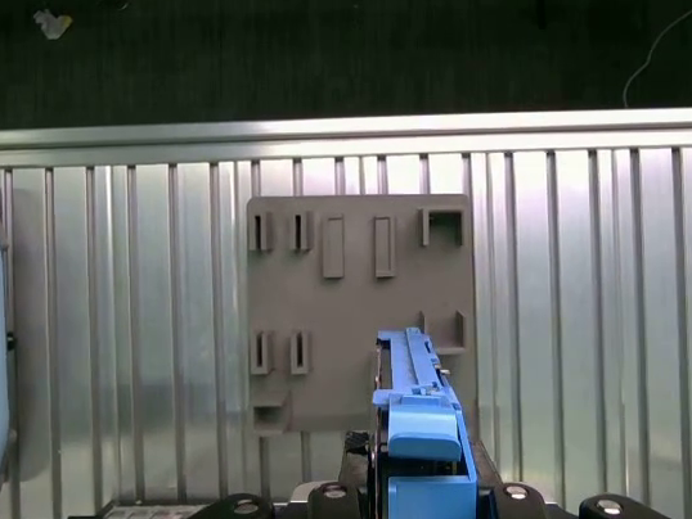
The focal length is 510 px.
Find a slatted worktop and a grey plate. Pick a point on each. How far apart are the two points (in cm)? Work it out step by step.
Slatted worktop: pixel (589, 314), depth: about 47.9 cm
Grey plate: pixel (359, 299), depth: about 46.7 cm
Gap in the image plane: about 21.7 cm
Depth gap = 47.9 - 46.7 = 1.2 cm
Straight-line distance = sqrt(gap in the image plane^2 + depth gap^2) = sqrt(21.7^2 + 1.2^2) = 21.7 cm
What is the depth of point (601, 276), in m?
0.479
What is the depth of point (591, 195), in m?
0.479
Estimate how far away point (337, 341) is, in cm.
46.8
